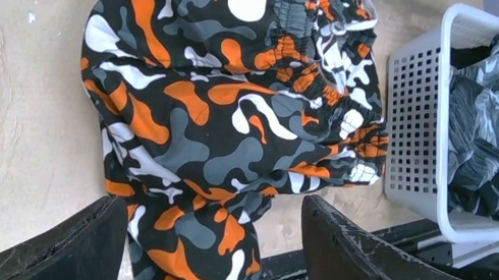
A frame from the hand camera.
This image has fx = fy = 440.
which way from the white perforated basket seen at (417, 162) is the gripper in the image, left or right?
left
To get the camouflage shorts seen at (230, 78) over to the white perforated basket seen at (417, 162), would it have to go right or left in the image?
right
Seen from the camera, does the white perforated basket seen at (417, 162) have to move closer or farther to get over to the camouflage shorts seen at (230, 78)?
closer
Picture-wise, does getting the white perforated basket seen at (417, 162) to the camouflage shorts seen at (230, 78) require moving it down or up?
up
